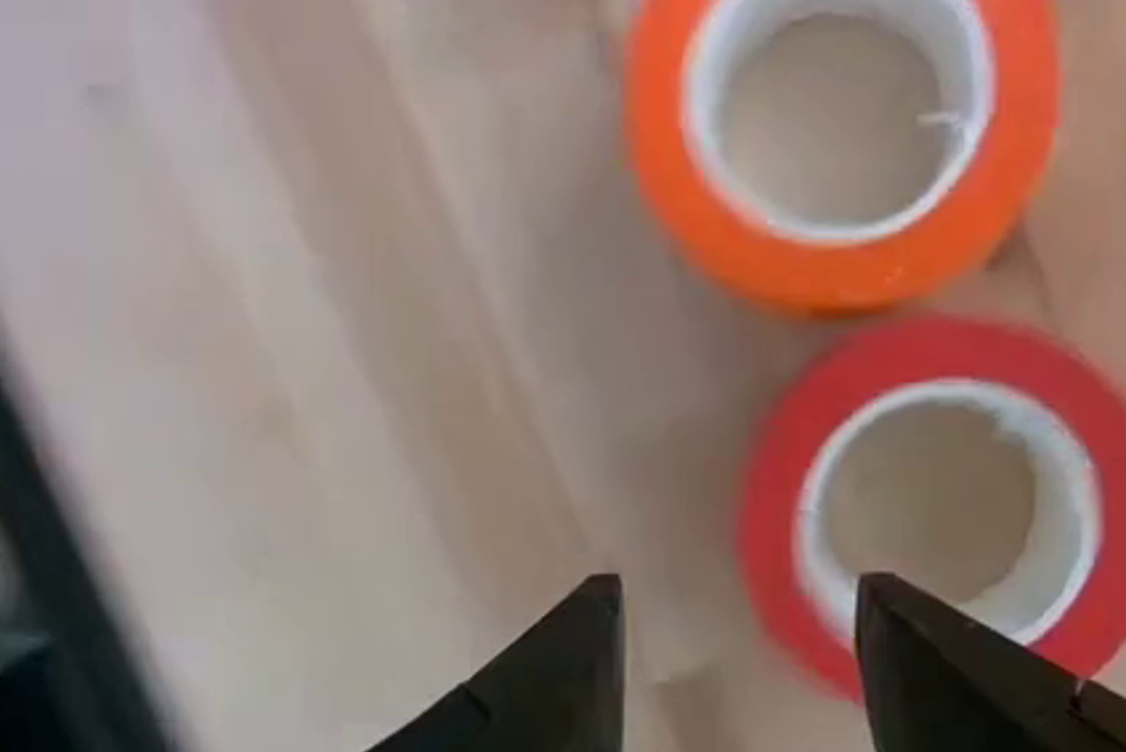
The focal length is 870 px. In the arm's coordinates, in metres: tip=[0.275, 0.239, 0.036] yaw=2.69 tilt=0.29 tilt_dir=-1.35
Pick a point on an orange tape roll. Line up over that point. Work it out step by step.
Orange tape roll: at (843, 134)
Going straight down, the gripper lands at: (776, 581)
Error right in the image ≈ 0.008 m
Error up in the image ≈ 0.068 m
Image right, in the arm's axes = (cos(yaw), sin(yaw)) = (cos(2.69), sin(2.69)) = (-0.900, 0.436)
Image up, in the arm's axes = (-sin(yaw), cos(yaw)) = (-0.436, -0.900)
Move = error right × image right + error up × image up = 0.008 × (-0.900, 0.436) + 0.068 × (-0.436, -0.900) = (-0.037, -0.058) m
New position = tip + move = (0.275, 0.239) + (-0.037, -0.058) = (0.238, 0.181) m
Distance to move = √((-0.037)² + (-0.058)²) = 0.069 m
Lined up already (within 0.02 m)? 0.069 ≥ 0.02, so no
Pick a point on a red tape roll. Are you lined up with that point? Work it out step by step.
Red tape roll: at (949, 506)
Going straight down, the gripper lands at: (776, 581)
Error right in the image ≈ 0.027 m
Error up in the image ≈ 0.008 m
Image right, in the arm's axes = (cos(yaw), sin(yaw)) = (cos(2.69), sin(2.69)) = (-0.900, 0.436)
Image up, in the arm's axes = (-sin(yaw), cos(yaw)) = (-0.436, -0.900)
Move = error right × image right + error up × image up = 0.027 × (-0.900, 0.436) + 0.008 × (-0.436, -0.900) = (-0.028, 0.005) m
New position = tip + move = (0.275, 0.239) + (-0.028, 0.005) = (0.247, 0.244) m
Distance to move = √((-0.028)² + 0.005²) = 0.028 m
Lined up (within 0.02 m)? 0.028 ≥ 0.02, so no
